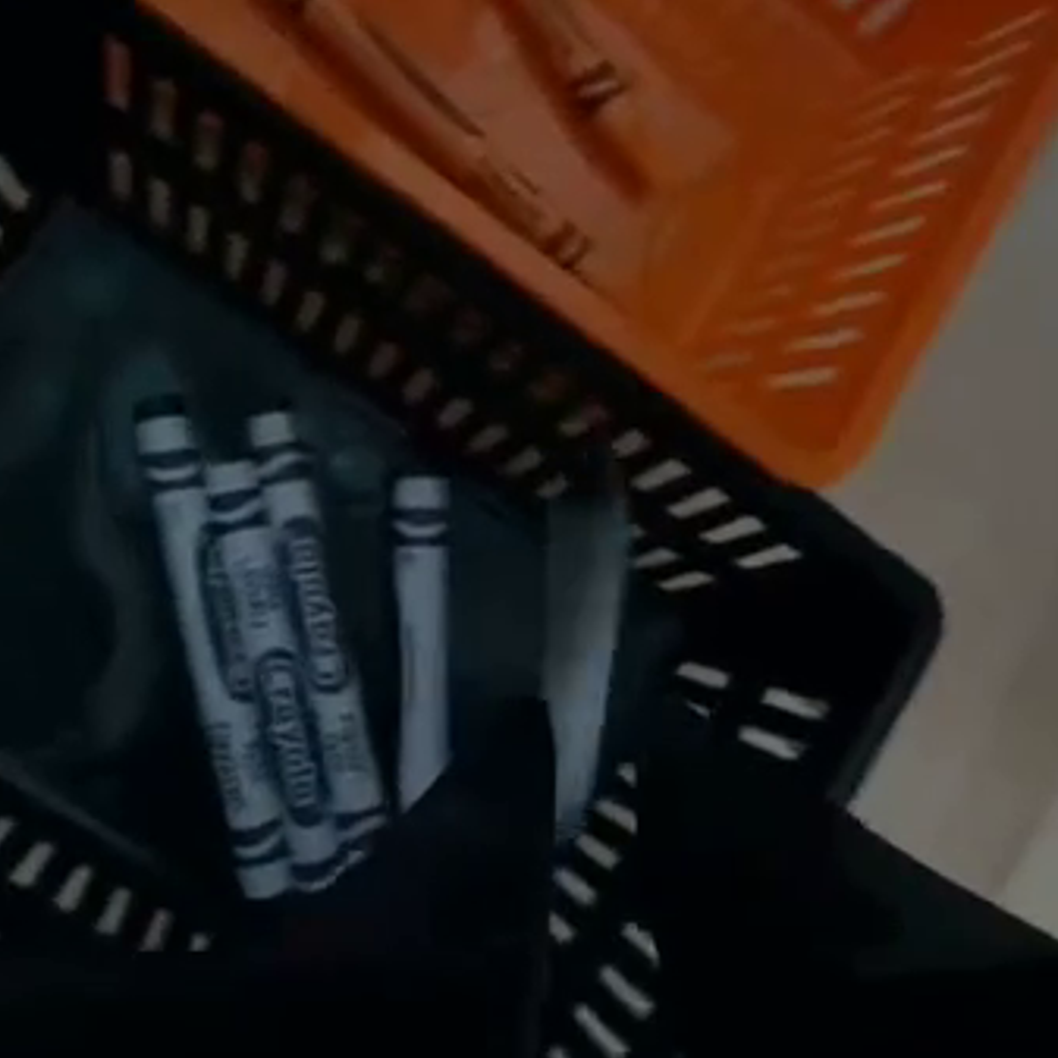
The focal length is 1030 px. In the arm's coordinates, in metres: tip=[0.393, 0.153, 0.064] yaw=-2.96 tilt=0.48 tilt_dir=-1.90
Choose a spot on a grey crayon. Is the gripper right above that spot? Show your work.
Grey crayon: pixel (167, 463)
Spot straight below the gripper: (464, 696)
Gap right in the image ≈ -0.048 m
Gap up in the image ≈ 0.037 m
Image right, in the arm's axes = (cos(yaw), sin(yaw)) = (cos(-2.96), sin(-2.96)) = (-0.984, -0.181)
Image up, in the arm's axes = (-sin(yaw), cos(yaw)) = (0.181, -0.984)
Move = gap right × image right + gap up × image up = -0.048 × (-0.984, -0.181) + 0.037 × (0.181, -0.984) = (0.054, -0.028) m
Target = tip + move = (0.393, 0.153) + (0.054, -0.028) = (0.447, 0.125) m
Length of the move = √(0.054² + (-0.028)²) = 0.061 m
Lined up (within 0.02 m)? 0.061 ≥ 0.02, so no
